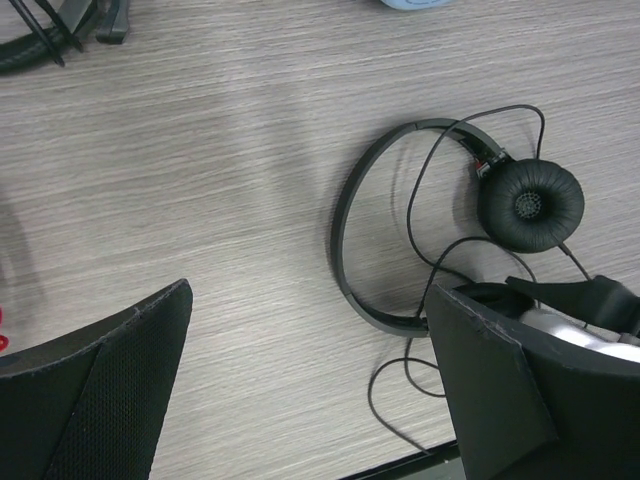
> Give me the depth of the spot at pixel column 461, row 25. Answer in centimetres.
~27.9 centimeters.
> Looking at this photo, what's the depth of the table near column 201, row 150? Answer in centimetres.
~25.6 centimeters.
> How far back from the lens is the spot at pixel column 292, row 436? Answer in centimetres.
~31.7 centimeters.
